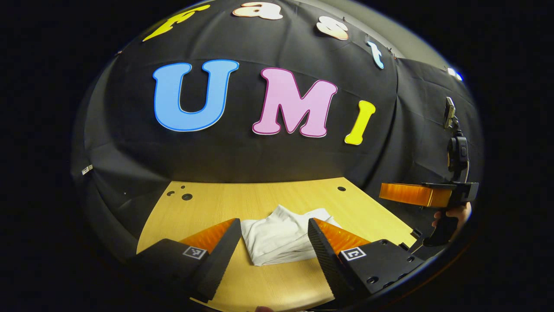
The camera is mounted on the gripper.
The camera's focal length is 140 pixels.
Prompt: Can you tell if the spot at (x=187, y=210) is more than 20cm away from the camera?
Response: Yep

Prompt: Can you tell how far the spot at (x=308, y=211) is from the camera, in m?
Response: 0.543m

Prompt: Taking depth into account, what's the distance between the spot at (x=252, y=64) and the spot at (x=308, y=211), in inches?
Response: 26.5in

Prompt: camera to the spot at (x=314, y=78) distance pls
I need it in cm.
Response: 41.7cm

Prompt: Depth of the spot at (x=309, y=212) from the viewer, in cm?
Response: 50.8cm

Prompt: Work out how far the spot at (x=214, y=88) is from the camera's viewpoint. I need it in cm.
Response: 37.1cm

